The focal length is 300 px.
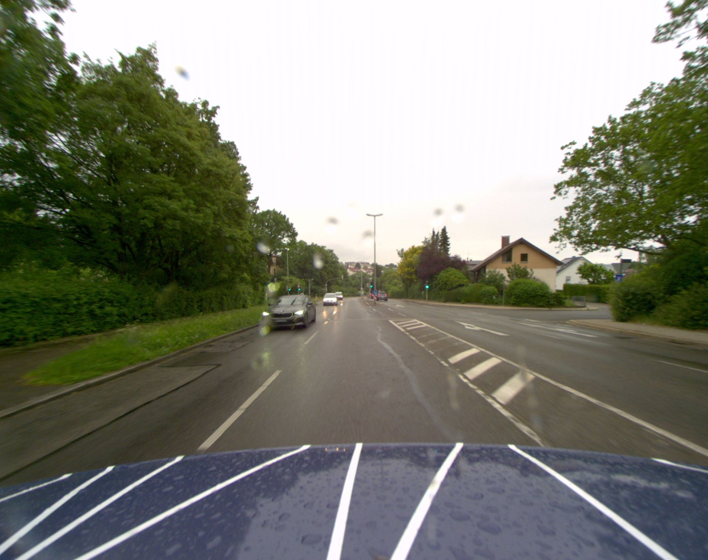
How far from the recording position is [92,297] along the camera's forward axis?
32.5ft

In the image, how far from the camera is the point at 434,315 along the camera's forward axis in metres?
18.9

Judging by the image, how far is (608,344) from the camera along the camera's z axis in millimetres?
8761

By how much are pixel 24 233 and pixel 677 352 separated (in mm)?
22137

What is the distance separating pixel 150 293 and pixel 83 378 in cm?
878

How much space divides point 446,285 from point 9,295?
37403 millimetres

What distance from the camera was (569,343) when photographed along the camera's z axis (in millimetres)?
8762

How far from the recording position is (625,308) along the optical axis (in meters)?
13.7

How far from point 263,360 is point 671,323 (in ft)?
49.2

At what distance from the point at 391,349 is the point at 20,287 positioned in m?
10.1

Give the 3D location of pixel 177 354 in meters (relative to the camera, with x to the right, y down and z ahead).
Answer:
(-4.77, 2.03, 8.09)

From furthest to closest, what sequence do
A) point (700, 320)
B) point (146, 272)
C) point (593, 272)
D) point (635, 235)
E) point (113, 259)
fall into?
1. point (593, 272)
2. point (635, 235)
3. point (146, 272)
4. point (113, 259)
5. point (700, 320)

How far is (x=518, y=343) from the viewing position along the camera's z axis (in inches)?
343

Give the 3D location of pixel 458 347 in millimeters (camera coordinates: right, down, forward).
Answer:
(2869, 1864, 8024)

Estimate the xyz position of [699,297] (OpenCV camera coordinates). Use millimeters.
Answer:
(12475, 640, 10414)

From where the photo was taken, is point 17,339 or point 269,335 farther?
point 269,335

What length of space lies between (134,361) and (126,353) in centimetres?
36

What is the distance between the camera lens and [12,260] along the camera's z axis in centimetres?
1132

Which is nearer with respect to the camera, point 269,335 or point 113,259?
point 269,335

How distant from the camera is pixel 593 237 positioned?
2123 cm

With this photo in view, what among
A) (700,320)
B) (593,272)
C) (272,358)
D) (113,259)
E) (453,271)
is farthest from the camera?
(593,272)

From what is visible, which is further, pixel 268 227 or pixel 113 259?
pixel 268 227

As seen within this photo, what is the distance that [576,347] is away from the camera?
818 centimetres
